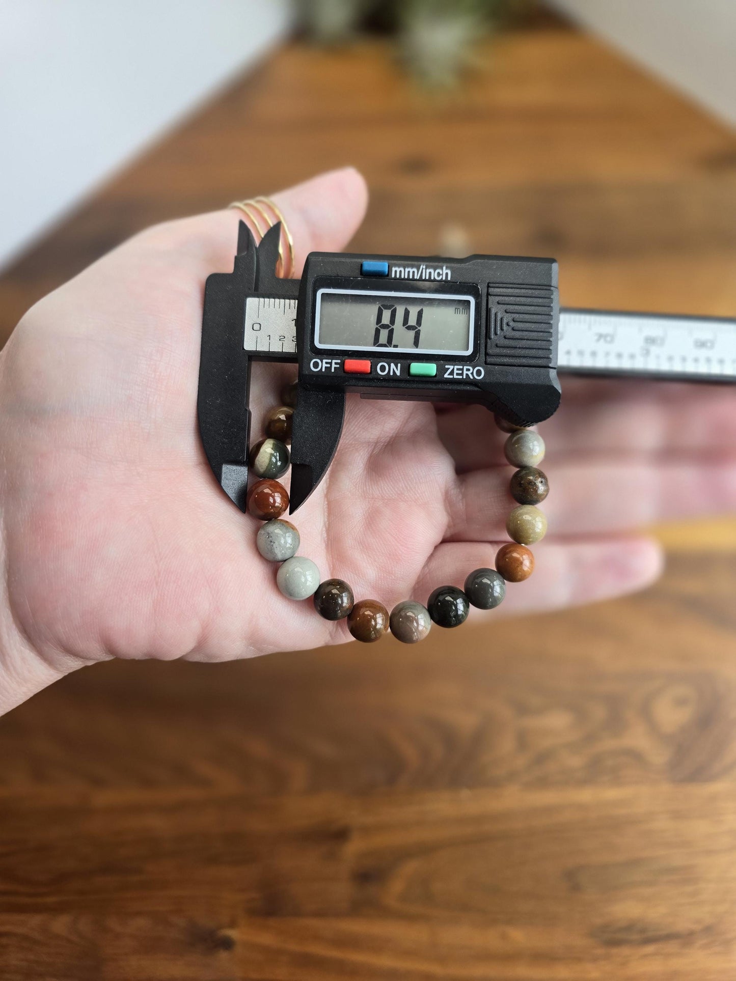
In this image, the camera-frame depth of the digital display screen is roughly 24.4 cm.
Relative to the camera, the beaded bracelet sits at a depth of 25.2 cm.
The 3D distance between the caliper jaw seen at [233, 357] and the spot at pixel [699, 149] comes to 18.2 cm.
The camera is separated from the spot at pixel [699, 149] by 35.6 cm.
